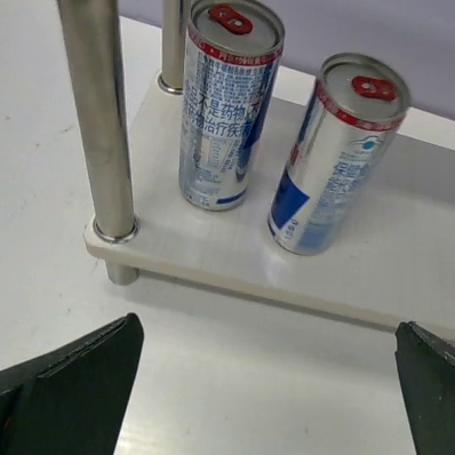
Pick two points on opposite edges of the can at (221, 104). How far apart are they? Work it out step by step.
True size ≈ 5.1 cm
Edge pixels: (183, 102), (268, 107)
Apparent size = √((268 - 183)² + (107 - 102)²) = 85 px
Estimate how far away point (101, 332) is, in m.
0.127
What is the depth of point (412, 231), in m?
0.372
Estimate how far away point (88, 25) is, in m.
0.176
